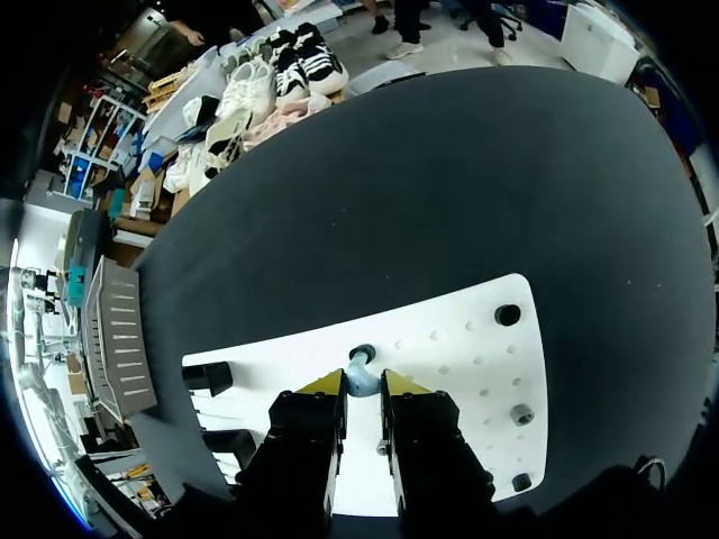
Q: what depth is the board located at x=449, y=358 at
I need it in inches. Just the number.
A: 4.6
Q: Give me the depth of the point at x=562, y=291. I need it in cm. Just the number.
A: 10.7
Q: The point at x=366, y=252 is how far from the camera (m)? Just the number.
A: 0.144
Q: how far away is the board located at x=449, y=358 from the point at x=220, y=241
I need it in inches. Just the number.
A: 8.1
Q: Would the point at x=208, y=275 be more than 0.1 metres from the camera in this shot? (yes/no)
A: Yes
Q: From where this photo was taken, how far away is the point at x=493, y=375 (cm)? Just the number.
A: 10.9
